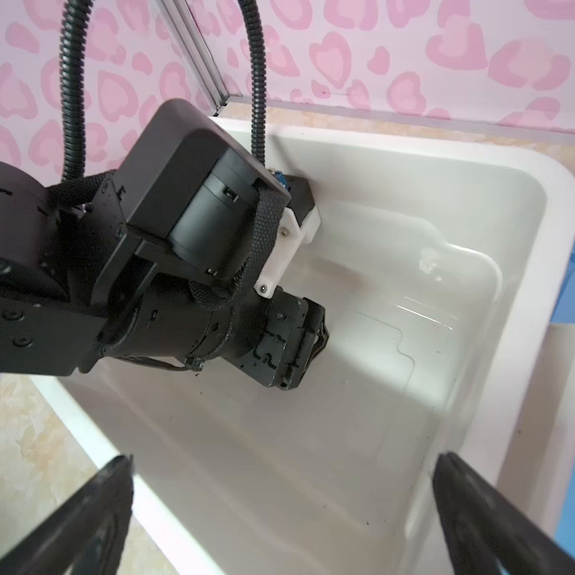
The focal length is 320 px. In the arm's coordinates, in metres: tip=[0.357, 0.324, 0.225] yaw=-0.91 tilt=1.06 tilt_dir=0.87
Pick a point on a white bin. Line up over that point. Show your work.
White bin: at (404, 200)
Where the gripper would land: (371, 491)
Error right in the image ≈ 0.063 m
Error up in the image ≈ 0.155 m
Image right, in the arm's axes = (cos(yaw), sin(yaw)) = (cos(-0.91), sin(-0.91)) = (0.614, -0.790)
Image up, in the arm's axes = (-sin(yaw), cos(yaw)) = (0.790, 0.614)
Move = error right * image right + error up * image up = 0.063 * (0.614, -0.790) + 0.155 * (0.790, 0.614) = (0.161, 0.045) m
New position = tip + move = (0.357, 0.324) + (0.161, 0.045) = (0.518, 0.369) m
Distance to move = sqrt(0.161^2 + 0.045^2) = 0.167 m
Lined up to begin with (within 0.02 m)? 0.167 >= 0.02, so no
